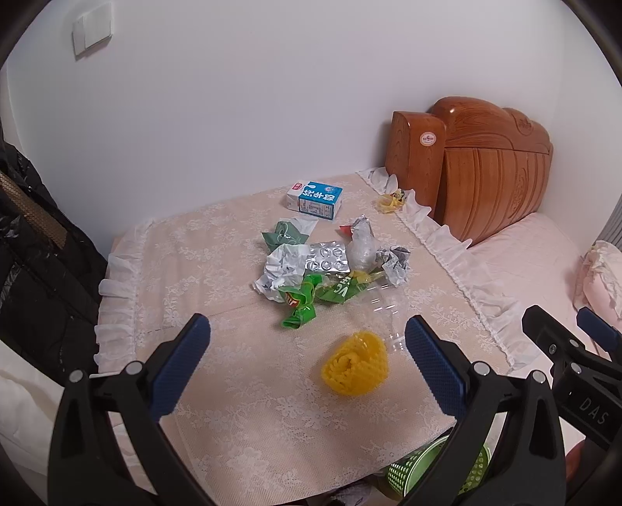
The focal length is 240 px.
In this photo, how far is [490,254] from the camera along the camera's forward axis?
81.1cm

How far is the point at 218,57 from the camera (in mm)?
318

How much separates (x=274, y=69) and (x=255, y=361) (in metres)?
0.521

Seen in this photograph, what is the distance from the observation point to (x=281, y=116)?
0.453 metres

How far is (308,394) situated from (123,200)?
55.5 cm

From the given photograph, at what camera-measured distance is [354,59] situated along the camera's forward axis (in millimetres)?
396

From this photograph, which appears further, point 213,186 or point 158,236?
point 213,186

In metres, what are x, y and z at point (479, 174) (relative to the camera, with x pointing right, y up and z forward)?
(0.555, 0.252, 0.592)

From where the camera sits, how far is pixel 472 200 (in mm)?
625

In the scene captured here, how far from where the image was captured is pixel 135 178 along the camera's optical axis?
1.363 feet

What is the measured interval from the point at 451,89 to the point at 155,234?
0.901m

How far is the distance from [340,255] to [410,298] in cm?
13.6

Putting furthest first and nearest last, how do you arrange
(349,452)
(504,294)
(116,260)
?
(116,260)
(504,294)
(349,452)

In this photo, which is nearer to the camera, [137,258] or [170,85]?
[170,85]

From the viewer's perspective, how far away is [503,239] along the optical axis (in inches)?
34.38

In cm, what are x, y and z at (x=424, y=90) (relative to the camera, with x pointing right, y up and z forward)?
(32.5, 44.8, 48.6)

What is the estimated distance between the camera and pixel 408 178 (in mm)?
537

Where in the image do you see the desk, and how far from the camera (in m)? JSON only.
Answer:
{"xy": [241, 409], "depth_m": 0.249}
